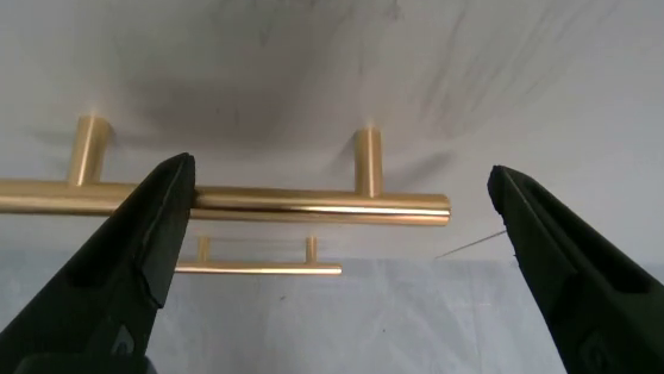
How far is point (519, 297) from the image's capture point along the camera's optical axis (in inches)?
21.95

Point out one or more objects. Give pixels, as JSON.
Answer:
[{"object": "gold bar", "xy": [212, 199]}]

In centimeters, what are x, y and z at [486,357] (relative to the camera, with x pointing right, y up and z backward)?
(20.4, -22.6, -52.3)

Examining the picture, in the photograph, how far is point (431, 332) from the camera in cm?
52.2

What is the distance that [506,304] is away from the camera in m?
0.550

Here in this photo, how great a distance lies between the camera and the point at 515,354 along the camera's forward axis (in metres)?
0.531

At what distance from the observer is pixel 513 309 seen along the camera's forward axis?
0.550 m

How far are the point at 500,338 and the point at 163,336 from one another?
1.439ft

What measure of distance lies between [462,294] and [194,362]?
36.0 cm

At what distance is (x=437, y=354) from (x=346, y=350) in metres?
0.120

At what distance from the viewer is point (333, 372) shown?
488 millimetres

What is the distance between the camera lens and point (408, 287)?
53.5 cm

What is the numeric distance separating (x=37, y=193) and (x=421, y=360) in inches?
19.39

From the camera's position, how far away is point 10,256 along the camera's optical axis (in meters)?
0.472

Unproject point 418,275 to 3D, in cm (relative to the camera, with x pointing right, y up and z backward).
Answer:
(11.9, -12.2, -54.3)
